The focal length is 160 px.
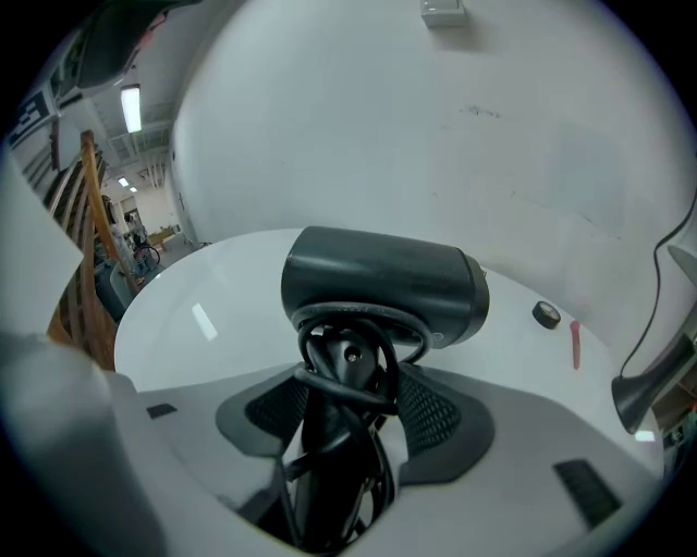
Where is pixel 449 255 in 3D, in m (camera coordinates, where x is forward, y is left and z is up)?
(0.091, -0.060, 0.015)

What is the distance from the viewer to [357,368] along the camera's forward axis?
0.087 metres

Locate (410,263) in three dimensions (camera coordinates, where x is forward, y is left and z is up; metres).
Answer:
(0.087, -0.033, 0.009)

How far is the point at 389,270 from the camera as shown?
0.281ft

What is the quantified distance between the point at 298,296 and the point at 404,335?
0.222ft

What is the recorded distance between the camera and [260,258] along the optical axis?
0.371 metres

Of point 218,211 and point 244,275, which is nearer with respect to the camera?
point 244,275

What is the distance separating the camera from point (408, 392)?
0.262 feet

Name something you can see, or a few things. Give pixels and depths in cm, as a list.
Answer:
- barrel (381, 288): 8.6 cm

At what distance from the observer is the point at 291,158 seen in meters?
0.460

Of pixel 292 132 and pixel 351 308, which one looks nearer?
pixel 351 308

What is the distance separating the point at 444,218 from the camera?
0.361 m

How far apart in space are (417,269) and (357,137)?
0.434 m

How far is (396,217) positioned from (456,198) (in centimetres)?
15.7

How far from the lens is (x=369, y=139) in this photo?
1.091 feet

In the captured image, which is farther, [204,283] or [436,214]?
[436,214]

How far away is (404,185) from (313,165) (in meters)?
0.283

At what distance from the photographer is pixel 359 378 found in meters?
0.086
